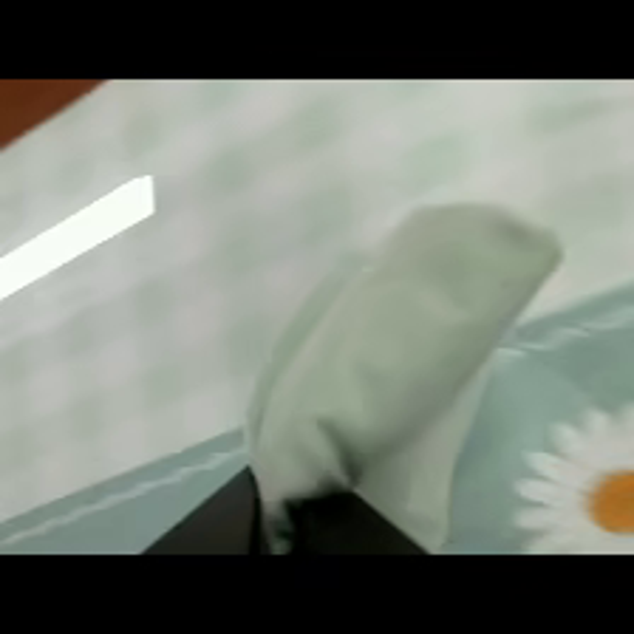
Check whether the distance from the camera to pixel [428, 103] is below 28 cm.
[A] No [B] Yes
A
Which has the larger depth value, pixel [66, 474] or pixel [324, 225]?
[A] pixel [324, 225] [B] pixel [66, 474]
B
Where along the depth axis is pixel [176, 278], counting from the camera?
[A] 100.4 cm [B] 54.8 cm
B
